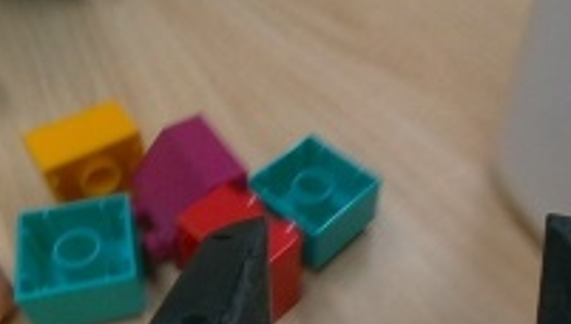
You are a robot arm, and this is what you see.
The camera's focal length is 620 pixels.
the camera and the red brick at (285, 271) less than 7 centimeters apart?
No
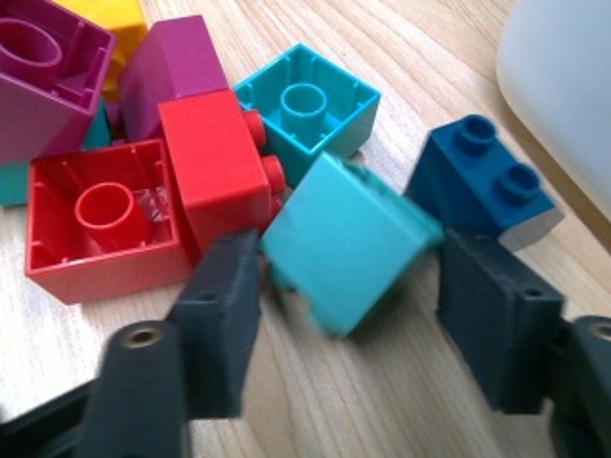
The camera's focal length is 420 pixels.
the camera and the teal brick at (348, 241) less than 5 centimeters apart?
No
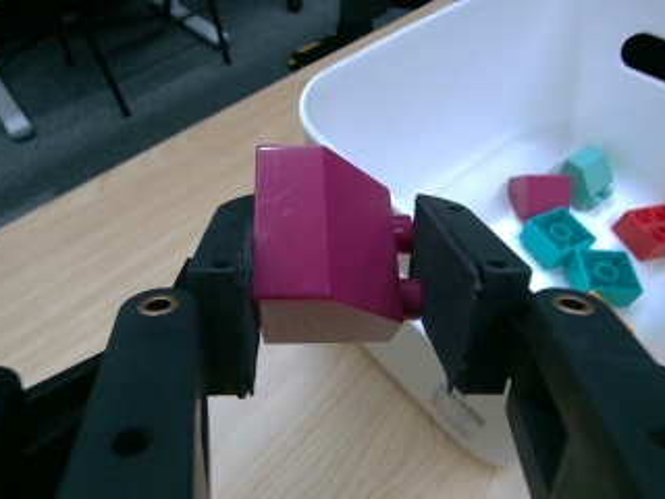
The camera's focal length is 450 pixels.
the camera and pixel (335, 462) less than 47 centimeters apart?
Yes
